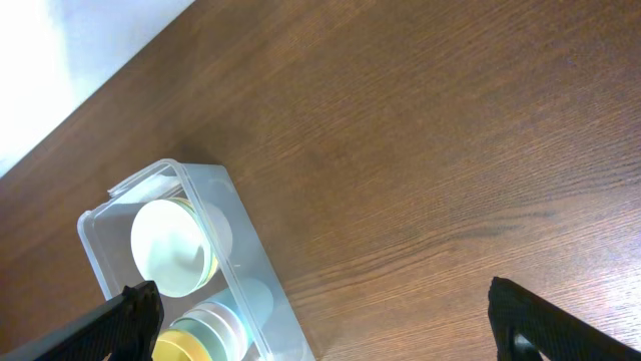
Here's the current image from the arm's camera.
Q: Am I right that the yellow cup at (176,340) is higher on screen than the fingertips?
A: no
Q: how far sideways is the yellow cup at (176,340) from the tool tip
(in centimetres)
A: left 12.8 centimetres
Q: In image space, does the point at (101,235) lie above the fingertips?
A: yes
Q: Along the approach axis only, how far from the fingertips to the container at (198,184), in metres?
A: ~0.254 metres
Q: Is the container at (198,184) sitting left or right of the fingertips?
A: left
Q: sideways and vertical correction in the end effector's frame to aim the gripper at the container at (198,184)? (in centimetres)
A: left 13.4 centimetres, down 8.4 centimetres
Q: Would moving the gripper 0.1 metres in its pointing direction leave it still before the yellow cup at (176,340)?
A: yes
